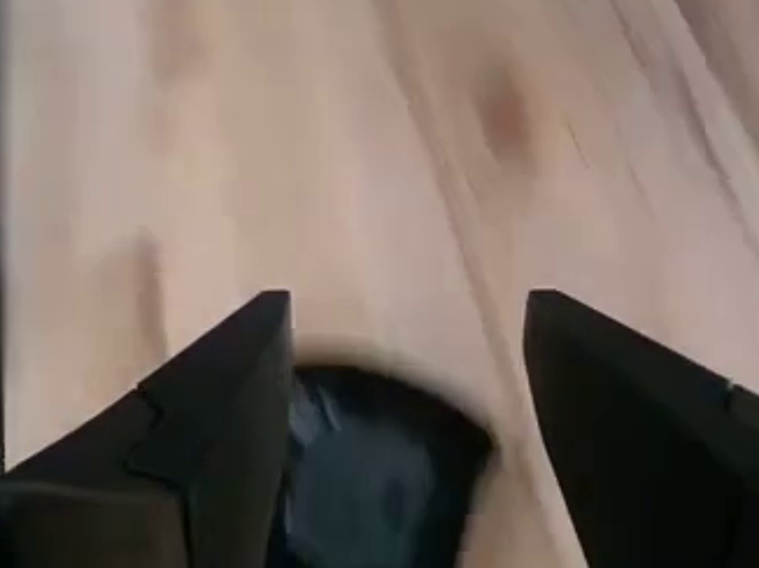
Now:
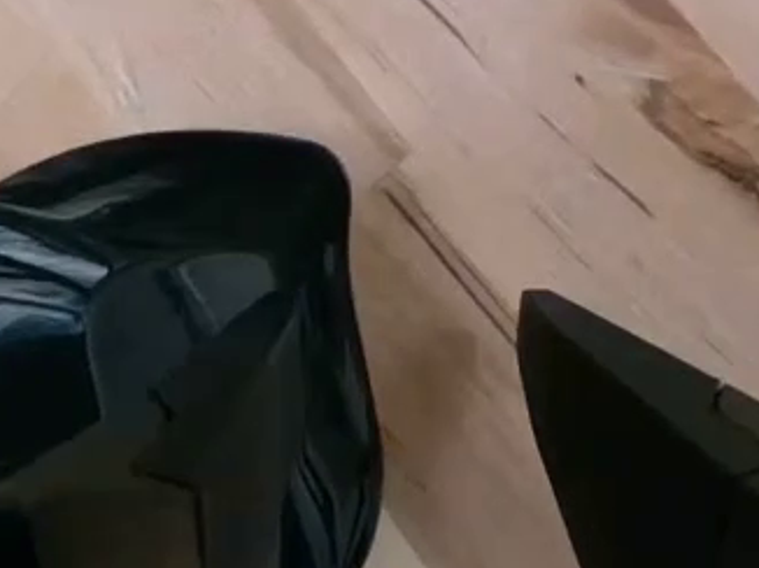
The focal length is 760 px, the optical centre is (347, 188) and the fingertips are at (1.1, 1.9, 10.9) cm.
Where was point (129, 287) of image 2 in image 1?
[334, 447]
